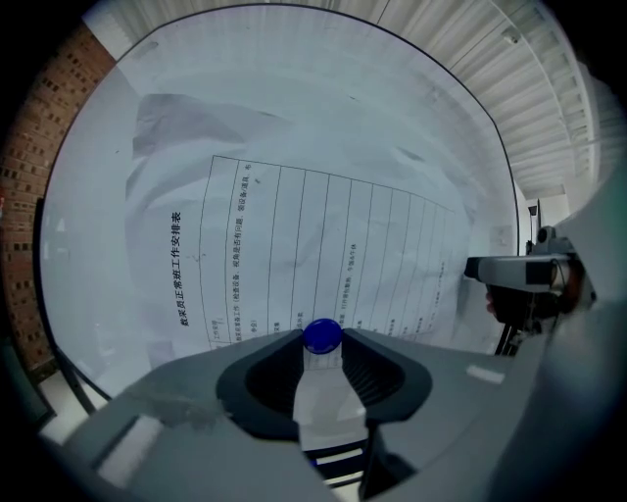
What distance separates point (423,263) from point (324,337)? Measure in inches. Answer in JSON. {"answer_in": 4.5}
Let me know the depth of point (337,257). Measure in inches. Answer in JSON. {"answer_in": 4.3}
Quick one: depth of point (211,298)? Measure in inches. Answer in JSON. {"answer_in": 3.6}
